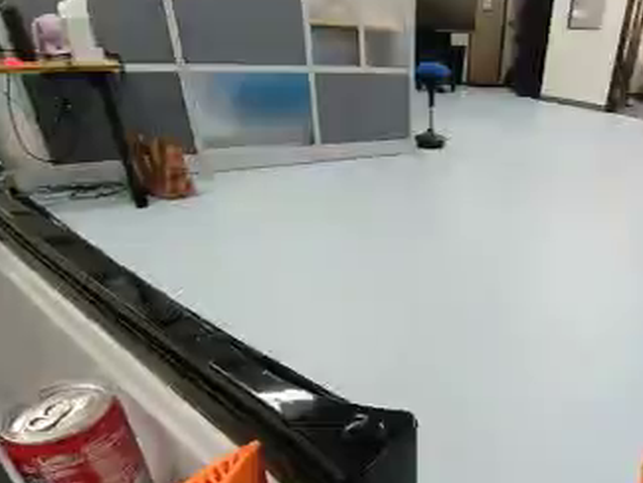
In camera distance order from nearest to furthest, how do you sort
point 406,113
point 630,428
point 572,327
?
point 630,428 < point 572,327 < point 406,113

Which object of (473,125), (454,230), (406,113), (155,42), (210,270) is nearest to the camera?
(210,270)

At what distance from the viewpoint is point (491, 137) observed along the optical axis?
17.283ft

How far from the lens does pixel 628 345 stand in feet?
4.950

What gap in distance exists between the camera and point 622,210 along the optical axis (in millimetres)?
2919

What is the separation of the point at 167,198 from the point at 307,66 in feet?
4.744

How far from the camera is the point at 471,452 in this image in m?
1.123

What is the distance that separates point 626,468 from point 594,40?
25.448 ft

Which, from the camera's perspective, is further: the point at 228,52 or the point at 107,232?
the point at 228,52

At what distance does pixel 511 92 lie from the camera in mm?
8694

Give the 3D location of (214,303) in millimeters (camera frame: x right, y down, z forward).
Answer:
(-410, 260, 2053)

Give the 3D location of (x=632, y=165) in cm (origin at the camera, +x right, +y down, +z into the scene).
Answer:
(282.7, -77.4, 408.3)

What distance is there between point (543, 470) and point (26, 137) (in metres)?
3.475

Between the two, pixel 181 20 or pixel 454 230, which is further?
pixel 181 20

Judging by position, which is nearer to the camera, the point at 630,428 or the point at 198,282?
the point at 630,428

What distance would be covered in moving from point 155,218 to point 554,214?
235.5 centimetres

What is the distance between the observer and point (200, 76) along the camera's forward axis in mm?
3758

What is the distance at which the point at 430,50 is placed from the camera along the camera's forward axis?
867.8cm

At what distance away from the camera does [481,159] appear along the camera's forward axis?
4325 millimetres

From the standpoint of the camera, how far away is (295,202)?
3264 mm

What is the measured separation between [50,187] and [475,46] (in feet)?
24.587

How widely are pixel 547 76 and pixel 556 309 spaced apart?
7.391 m

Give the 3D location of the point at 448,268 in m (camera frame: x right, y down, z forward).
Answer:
(0.587, 0.115, 2.230)
